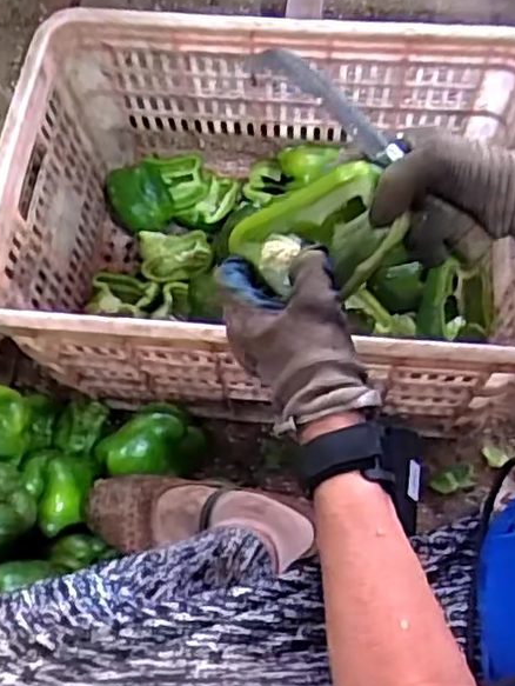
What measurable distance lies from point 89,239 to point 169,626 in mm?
616

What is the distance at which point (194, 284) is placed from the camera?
831 mm

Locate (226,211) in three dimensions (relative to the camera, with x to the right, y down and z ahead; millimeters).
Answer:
(-40, -169, 954)

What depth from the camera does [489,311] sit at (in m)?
0.829

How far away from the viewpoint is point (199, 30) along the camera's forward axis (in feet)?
2.455

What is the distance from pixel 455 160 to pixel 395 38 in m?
0.342

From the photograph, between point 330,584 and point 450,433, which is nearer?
point 330,584

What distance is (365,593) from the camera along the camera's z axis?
0.402m

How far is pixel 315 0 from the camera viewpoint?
97.7 cm

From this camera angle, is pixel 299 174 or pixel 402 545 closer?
pixel 402 545

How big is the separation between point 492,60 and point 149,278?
0.457 meters

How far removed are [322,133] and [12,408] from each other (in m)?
0.477

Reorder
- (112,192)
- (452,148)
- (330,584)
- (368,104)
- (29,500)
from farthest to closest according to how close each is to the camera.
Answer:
1. (112,192)
2. (368,104)
3. (29,500)
4. (452,148)
5. (330,584)

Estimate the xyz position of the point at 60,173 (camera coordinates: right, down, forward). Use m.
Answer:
(-0.217, -0.187, 0.821)

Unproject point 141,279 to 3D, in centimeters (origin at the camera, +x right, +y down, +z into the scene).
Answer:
(-14.2, -7.8, 91.8)

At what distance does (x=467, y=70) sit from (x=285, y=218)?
39.8 cm

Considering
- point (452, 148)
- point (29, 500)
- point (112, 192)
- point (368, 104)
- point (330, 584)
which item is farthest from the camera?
point (112, 192)

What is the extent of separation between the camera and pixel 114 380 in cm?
80.0

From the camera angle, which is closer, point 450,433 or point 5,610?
point 5,610

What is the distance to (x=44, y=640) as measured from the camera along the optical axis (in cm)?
39.8

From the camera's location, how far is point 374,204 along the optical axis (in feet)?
1.589

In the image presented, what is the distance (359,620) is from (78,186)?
640 mm

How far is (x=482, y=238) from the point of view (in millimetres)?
489
